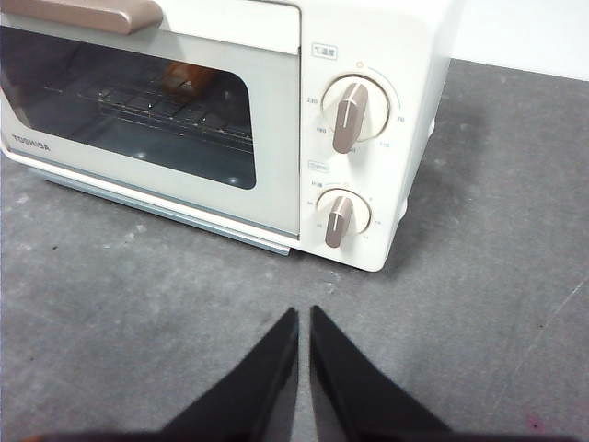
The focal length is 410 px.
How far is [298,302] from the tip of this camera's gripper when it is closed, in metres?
0.19

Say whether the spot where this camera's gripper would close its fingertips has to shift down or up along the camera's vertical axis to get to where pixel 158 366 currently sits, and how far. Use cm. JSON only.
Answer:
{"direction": "down", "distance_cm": 6.7}

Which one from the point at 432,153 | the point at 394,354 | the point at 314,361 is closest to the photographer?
the point at 314,361

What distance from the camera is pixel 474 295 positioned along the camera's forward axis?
0.32 meters

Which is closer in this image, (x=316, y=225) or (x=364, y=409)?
(x=364, y=409)

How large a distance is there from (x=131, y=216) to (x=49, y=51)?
145 mm

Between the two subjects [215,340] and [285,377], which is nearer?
[285,377]

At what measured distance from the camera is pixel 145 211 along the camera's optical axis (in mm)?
382

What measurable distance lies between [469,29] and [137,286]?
1.869ft

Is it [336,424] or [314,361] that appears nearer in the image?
[336,424]

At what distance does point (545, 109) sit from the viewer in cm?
53.1

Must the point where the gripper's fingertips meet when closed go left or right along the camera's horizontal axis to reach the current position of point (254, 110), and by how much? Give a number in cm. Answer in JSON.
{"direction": "left", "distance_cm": 2.9}

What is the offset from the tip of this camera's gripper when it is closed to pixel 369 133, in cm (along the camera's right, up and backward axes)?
(3.6, 7.7, -10.1)

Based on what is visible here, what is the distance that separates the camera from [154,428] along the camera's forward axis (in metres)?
0.25

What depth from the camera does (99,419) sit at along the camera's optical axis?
0.823 feet

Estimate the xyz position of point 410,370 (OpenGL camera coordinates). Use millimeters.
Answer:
(73, -100, -277)

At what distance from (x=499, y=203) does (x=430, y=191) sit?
0.06 m

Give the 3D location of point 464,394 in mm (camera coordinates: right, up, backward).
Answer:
(104, -112, -266)

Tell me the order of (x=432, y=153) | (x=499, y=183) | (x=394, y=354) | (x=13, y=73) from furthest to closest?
(x=432, y=153)
(x=499, y=183)
(x=13, y=73)
(x=394, y=354)

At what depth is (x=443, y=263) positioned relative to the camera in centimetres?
34.4

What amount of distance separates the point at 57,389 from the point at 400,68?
277mm

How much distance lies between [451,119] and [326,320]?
0.46m

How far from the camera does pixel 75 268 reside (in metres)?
0.33

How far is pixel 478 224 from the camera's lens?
0.38 m

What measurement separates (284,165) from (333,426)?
203 millimetres

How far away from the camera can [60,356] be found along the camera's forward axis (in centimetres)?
27.9

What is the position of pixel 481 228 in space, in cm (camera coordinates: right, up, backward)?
(16.2, -0.8, -37.4)
